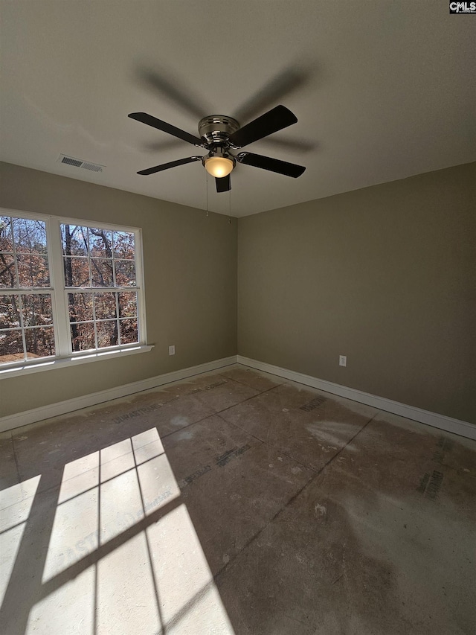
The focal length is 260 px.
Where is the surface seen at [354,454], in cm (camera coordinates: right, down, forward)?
(97, 114, 218)

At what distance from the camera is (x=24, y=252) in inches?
99.8

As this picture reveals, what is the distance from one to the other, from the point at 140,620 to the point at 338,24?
2.65m

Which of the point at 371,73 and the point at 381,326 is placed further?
the point at 381,326

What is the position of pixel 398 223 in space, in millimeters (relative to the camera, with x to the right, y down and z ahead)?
(1657, -969, 2711)

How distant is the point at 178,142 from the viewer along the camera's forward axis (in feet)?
6.50

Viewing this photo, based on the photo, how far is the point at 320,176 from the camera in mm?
2619

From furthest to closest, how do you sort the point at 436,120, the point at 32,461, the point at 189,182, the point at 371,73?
the point at 189,182 → the point at 32,461 → the point at 436,120 → the point at 371,73

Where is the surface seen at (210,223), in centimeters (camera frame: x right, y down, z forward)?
(-41, -141, 395)

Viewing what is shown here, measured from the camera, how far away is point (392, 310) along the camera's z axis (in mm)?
2828

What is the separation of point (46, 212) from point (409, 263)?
3.66 metres

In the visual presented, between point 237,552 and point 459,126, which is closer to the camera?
point 237,552

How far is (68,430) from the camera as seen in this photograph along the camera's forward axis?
2.50 m

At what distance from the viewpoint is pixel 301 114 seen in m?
1.68

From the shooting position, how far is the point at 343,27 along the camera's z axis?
3.69ft

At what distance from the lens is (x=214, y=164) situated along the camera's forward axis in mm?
1747

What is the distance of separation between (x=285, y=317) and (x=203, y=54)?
3.00 m

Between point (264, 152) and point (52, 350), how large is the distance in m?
2.84

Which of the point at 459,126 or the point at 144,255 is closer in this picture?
the point at 459,126

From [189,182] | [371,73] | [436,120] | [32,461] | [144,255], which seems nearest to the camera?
[371,73]

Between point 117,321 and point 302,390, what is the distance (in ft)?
8.26

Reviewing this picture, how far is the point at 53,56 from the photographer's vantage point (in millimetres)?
1273

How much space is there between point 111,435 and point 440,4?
335 centimetres
